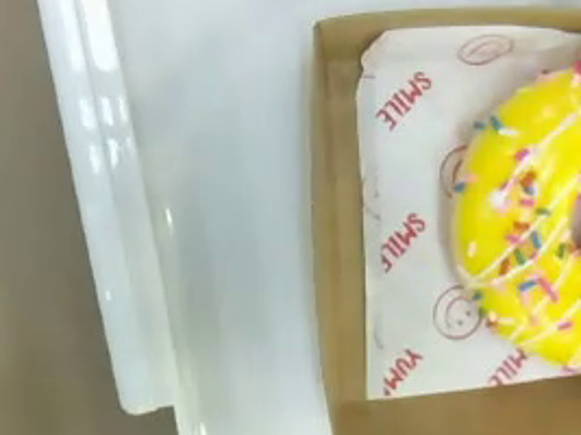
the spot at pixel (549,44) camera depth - 23.6 centimeters
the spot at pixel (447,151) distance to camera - 24.9 centimeters
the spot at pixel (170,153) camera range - 23.3 centimeters
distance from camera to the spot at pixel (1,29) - 22.5 centimeters
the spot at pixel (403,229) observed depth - 25.1 centimeters
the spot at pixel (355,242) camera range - 24.8 centimeters
